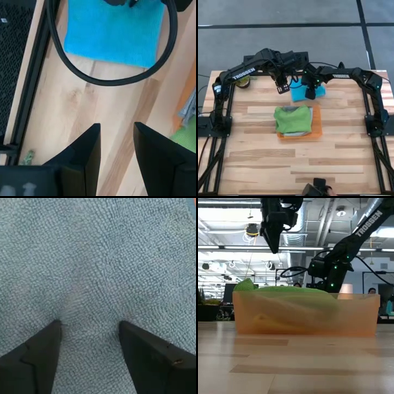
> you're the gripper. is the blue towel seen at (78, 258) less than 6 centimetres from your fingertips?
yes
